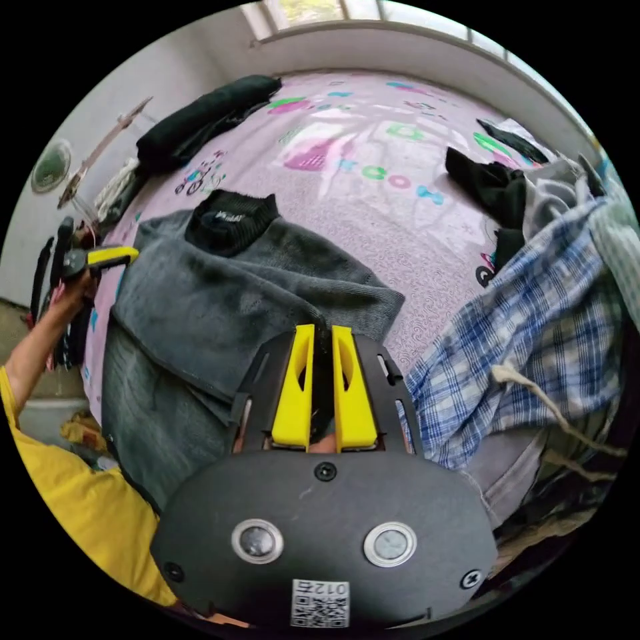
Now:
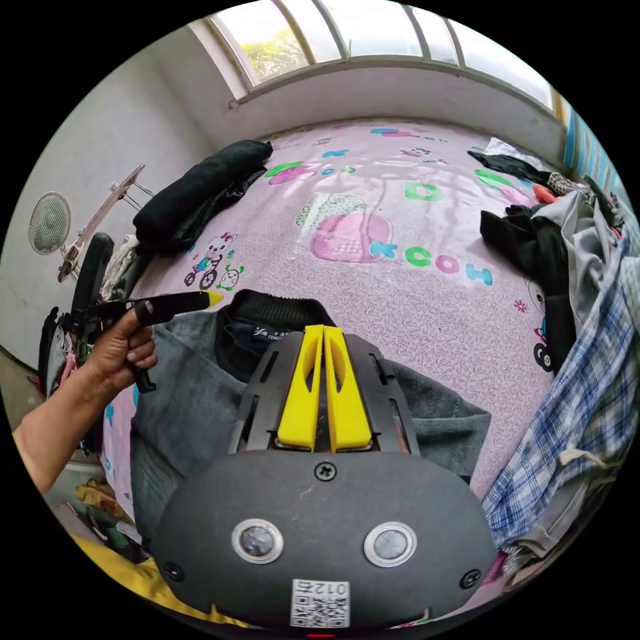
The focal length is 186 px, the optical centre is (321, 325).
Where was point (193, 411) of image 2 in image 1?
[158, 279]
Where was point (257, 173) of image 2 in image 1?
[259, 104]
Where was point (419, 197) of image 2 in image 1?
[399, 134]
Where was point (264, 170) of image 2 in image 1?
[267, 102]
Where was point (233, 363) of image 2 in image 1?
[197, 239]
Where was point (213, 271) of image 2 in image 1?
[200, 180]
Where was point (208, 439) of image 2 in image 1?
[164, 299]
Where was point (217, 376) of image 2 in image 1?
[182, 247]
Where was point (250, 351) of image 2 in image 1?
[209, 229]
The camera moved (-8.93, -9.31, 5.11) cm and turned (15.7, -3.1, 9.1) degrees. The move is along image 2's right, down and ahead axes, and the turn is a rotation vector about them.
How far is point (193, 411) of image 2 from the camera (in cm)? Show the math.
In image 1: (158, 279)
Lens distortion: too large to triangulate
Depth ≈ 22.8 cm
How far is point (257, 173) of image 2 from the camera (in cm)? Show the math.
In image 1: (259, 104)
Lens distortion: too large to triangulate
Depth ≈ 58.0 cm
